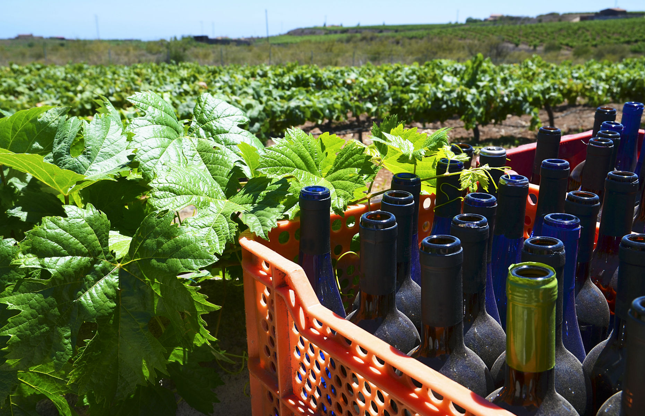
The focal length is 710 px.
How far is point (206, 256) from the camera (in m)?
0.578
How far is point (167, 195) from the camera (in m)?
0.613
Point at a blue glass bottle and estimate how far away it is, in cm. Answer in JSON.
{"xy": [584, 284], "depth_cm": 61.0}
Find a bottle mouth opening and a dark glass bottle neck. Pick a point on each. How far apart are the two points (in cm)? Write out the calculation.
Bottle mouth opening: pixel (440, 244), depth: about 47.2 cm
Dark glass bottle neck: pixel (527, 387), depth: about 47.2 cm
Gap in the image plane: about 11.2 cm
Depth gap = 47.2 - 47.2 = 0.0 cm
Distance = sqrt(gap in the image plane^2 + depth gap^2) = sqrt(11.2^2 + 0.0^2) = 11.2 cm
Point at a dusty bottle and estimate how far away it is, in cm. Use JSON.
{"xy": [446, 317], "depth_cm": 49.4}
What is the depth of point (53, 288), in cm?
57.2
